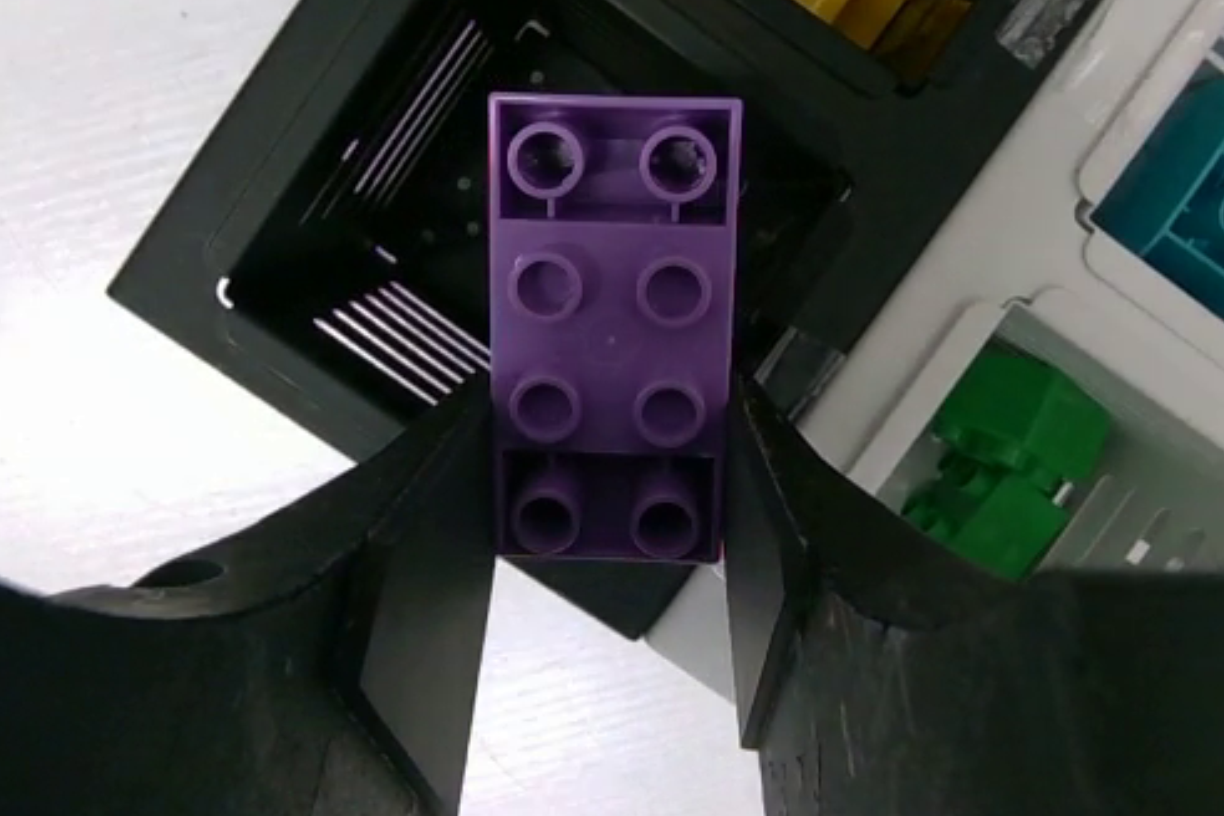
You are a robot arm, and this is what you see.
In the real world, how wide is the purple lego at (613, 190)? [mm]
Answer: approx. 32mm
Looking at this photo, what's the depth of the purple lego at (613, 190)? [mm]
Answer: approx. 135mm
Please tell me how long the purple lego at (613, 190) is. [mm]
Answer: approx. 64mm
